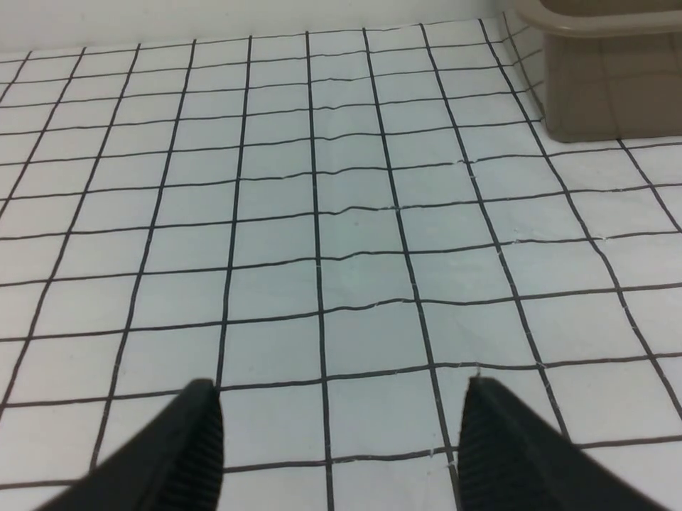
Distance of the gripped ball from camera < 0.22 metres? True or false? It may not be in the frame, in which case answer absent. absent
Estimate how far from the lens the box is. (in meters) Leave out the unit. It may not be in the frame, in which case answer absent. 0.377
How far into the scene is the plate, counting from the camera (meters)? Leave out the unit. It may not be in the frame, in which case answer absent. absent
